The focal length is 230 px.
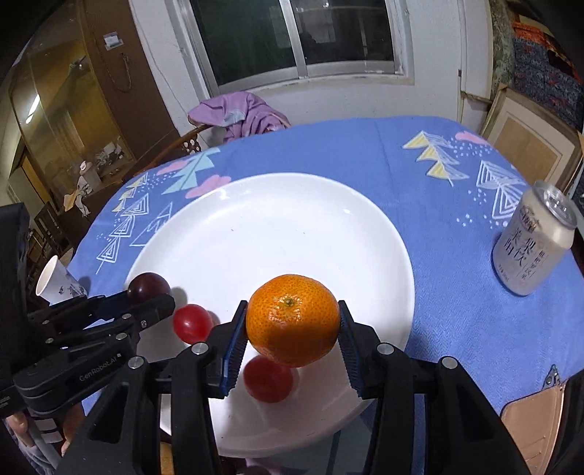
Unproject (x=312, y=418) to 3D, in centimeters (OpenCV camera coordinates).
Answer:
(1.1, 9.8, 10.4)

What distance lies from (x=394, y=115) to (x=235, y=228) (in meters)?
1.167

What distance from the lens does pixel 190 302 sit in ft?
0.627

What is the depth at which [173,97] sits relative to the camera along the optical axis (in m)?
0.948

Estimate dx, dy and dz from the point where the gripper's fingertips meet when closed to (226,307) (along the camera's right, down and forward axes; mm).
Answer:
(-58, 13, 51)

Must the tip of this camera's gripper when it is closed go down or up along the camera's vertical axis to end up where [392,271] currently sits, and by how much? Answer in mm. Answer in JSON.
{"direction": "up", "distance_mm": 21}

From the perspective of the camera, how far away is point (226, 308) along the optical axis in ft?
0.590

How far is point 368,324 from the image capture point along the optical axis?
0.141 m

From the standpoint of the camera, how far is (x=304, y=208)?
22.2cm

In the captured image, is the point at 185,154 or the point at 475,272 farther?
the point at 185,154

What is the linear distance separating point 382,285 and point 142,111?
4.318 feet

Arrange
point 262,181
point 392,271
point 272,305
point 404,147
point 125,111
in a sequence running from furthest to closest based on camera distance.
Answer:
point 125,111 → point 404,147 → point 262,181 → point 392,271 → point 272,305

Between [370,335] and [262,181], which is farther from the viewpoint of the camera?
[262,181]

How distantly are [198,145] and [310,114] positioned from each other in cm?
59.9

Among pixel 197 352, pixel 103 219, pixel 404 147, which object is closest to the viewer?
pixel 197 352

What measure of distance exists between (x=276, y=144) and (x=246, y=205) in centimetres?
17.0

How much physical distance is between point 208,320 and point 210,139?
131.3 cm

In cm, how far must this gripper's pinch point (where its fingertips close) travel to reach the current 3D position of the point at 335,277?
6.0

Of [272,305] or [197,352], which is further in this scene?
[272,305]

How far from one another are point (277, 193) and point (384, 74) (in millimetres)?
1184

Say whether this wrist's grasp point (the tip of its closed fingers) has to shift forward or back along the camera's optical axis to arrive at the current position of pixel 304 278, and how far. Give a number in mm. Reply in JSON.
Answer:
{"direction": "back", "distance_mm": 22}

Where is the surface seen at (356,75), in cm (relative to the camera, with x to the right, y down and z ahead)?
(33.3, -91.4, 88.6)

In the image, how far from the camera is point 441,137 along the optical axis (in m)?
0.285

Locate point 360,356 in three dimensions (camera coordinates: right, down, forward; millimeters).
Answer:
(25, 40, 75)

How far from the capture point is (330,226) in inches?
7.94

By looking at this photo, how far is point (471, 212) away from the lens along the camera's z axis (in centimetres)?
19.2

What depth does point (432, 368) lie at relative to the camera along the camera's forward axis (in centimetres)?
6.6
